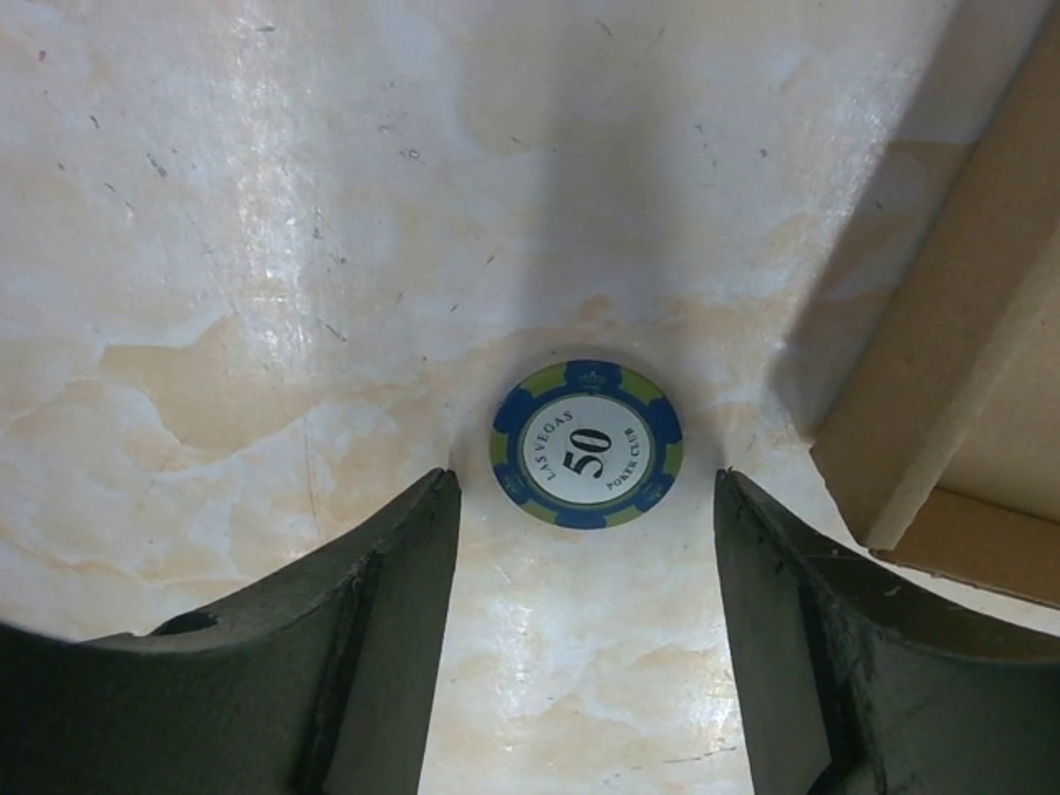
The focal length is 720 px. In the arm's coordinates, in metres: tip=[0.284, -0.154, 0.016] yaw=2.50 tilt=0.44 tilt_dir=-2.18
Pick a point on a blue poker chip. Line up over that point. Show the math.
Blue poker chip: pixel (585, 434)
Going straight down, the gripper lands at: (585, 480)
Offset right in the image: about 0.001 m
Offset up in the image: about 0.011 m
Image right, in the arm's axes = (cos(yaw), sin(yaw)) = (cos(2.50), sin(2.50)) = (-0.801, 0.598)
Image up, in the arm's axes = (-sin(yaw), cos(yaw)) = (-0.598, -0.801)
Move = offset right * image right + offset up * image up = 0.001 * (-0.801, 0.598) + 0.011 * (-0.598, -0.801) = (-0.007, -0.008) m
Target = tip + move = (0.284, -0.154) + (-0.007, -0.008) = (0.277, -0.162) m
Distance to move = sqrt((-0.007)^2 + (-0.008)^2) = 0.011 m
Lined up to begin with (within 0.02 m)? 0.011 < 0.02, so yes
